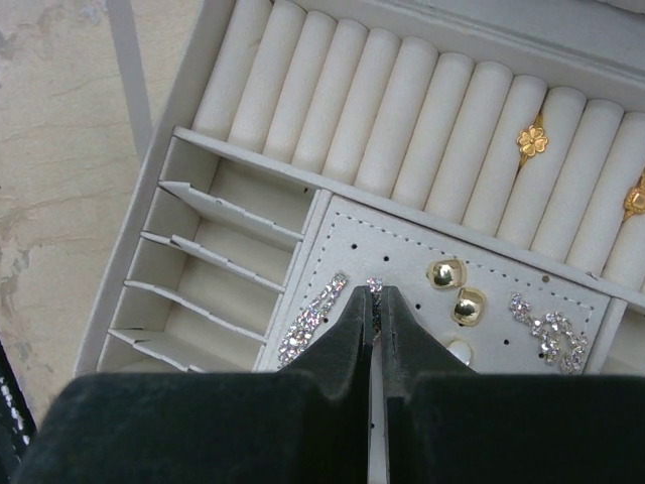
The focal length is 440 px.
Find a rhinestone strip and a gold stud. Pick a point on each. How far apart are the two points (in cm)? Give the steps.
Rhinestone strip: pixel (300, 330), depth ~ 15.5 cm
Gold stud: pixel (467, 313), depth ~ 14.9 cm
Difference across the image ~ 5.8 cm
Depth difference = 15.5 - 14.9 = 0.6 cm
Straight-line distance = sqrt(difference across the image**2 + depth difference**2) = sqrt(5.8**2 + 0.6**2) = 5.8 cm
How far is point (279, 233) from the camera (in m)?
0.159
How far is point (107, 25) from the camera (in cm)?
25.2
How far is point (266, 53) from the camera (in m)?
0.165
